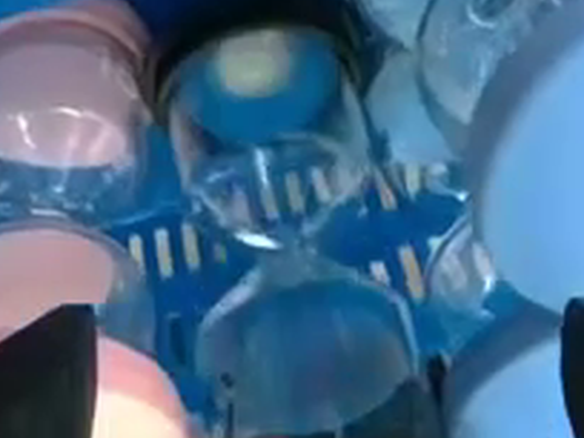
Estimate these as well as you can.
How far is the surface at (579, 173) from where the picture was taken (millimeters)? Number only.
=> 118
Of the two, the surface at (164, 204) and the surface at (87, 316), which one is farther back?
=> surface at (164, 204)
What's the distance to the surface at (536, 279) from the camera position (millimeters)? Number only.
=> 130
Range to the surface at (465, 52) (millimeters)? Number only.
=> 143
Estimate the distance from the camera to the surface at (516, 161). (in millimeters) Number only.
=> 116
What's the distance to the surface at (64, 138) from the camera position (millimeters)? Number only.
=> 157
